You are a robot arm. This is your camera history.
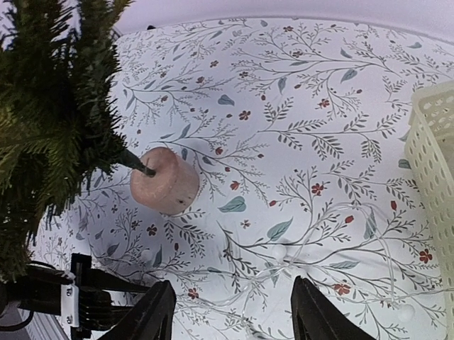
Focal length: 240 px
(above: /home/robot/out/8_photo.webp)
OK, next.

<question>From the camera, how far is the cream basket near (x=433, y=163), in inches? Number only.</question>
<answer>5.9</answer>
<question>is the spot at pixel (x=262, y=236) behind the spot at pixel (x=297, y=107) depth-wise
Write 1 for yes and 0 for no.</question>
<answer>0</answer>
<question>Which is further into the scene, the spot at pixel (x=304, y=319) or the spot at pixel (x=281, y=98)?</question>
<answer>spot at pixel (x=281, y=98)</answer>
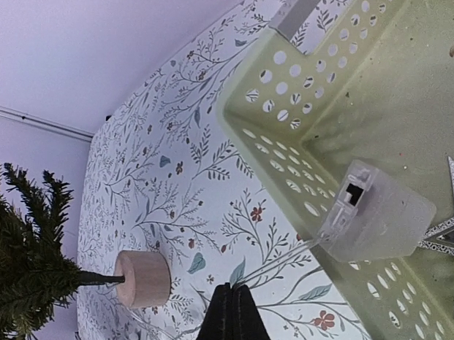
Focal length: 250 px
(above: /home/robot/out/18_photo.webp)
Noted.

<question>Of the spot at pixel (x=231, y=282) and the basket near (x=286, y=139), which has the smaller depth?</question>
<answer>basket near (x=286, y=139)</answer>
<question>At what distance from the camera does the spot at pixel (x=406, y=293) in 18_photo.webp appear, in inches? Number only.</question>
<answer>3.6</answer>
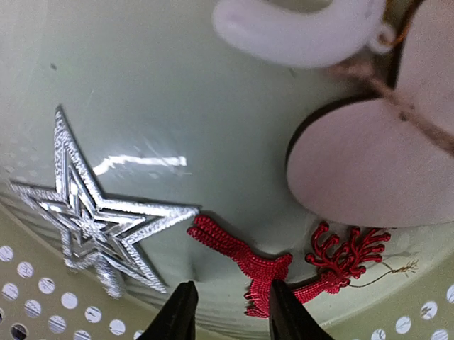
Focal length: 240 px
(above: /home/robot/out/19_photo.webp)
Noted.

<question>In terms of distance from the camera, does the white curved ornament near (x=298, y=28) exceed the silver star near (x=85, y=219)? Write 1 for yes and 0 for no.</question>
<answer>0</answer>
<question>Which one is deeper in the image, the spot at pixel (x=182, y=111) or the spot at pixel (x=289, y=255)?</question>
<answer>spot at pixel (x=289, y=255)</answer>
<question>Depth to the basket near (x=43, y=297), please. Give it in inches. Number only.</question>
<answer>3.4</answer>
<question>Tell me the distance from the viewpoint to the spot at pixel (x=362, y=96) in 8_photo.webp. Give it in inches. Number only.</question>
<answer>10.4</answer>
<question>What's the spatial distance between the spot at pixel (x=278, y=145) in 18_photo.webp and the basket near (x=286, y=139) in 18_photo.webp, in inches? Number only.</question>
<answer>0.8</answer>
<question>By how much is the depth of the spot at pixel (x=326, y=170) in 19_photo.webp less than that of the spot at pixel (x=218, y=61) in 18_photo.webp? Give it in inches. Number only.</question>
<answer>9.7</answer>
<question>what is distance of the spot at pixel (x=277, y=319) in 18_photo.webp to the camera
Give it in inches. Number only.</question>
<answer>6.8</answer>
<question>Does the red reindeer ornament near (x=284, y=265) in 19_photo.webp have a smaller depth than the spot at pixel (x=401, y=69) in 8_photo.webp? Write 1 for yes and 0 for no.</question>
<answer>1</answer>
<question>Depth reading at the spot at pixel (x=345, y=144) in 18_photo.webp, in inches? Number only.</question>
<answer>6.5</answer>
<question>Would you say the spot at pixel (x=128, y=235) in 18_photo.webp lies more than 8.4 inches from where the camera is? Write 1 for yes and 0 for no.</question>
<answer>1</answer>
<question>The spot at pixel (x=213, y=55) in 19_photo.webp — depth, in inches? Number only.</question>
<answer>2.1</answer>
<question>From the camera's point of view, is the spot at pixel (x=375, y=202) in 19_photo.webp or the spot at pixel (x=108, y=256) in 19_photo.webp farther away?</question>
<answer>spot at pixel (x=108, y=256) in 19_photo.webp</answer>
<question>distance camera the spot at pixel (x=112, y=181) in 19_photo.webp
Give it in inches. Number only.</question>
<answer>3.0</answer>
